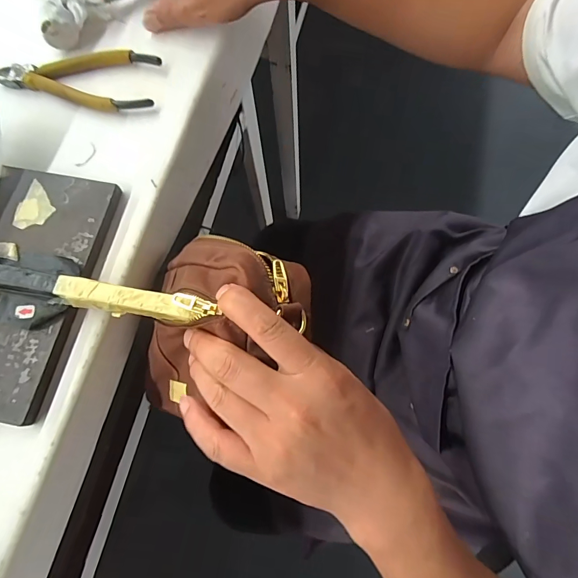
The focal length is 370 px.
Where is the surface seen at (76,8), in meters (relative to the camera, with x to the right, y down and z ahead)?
(-0.188, -0.250, 0.327)

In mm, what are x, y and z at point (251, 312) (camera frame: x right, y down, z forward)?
(-20, 13, 212)

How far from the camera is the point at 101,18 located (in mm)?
343

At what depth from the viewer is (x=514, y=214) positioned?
2.090 feet

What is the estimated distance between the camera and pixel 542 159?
0.560m

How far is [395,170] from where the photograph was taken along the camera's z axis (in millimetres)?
660

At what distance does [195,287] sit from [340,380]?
11.1 centimetres

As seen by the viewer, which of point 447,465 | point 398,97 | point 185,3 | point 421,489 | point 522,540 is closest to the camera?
point 421,489

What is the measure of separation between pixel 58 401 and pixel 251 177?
0.517 meters

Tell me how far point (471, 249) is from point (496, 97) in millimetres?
237

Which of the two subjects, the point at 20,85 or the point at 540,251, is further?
the point at 20,85

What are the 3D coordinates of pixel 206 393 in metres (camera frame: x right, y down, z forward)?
(-0.048, 0.062, 0.225)

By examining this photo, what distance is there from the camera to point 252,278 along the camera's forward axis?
0.232m

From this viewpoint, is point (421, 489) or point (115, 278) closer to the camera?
point (421, 489)

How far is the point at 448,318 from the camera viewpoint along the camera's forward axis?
1.272ft

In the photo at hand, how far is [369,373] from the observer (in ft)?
1.506

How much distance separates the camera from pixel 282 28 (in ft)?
1.686

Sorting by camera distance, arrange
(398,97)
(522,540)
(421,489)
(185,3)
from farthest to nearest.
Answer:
1. (398,97)
2. (185,3)
3. (522,540)
4. (421,489)

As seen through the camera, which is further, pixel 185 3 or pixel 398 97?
pixel 398 97

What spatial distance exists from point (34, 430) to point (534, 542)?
1.096 feet

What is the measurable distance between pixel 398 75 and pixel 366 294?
316mm

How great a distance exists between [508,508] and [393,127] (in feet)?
1.754

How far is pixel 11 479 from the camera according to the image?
246mm
